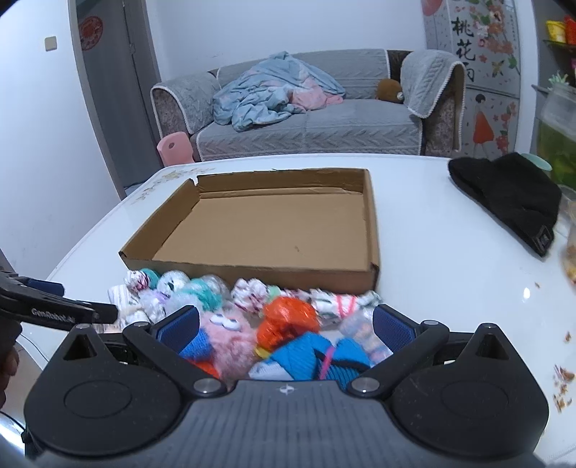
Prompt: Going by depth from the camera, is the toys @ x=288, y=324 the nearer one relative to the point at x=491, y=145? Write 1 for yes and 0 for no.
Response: 1

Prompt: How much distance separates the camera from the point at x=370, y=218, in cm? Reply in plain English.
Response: The distance between the lens and the point at x=370, y=218 is 29.1 cm.

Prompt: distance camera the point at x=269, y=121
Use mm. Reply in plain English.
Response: Relative to the camera, the point at x=269, y=121 sits at a depth of 1235 mm.

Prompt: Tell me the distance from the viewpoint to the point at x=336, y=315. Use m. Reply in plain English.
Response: The estimated depth of the point at x=336, y=315 from the camera is 0.237 m.

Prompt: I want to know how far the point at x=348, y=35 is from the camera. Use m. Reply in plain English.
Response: The camera is separated from the point at x=348, y=35 by 1.322 m.

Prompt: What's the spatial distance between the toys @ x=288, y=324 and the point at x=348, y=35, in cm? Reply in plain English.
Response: The point at x=348, y=35 lies at a distance from the toys @ x=288, y=324 of about 186.9 cm.

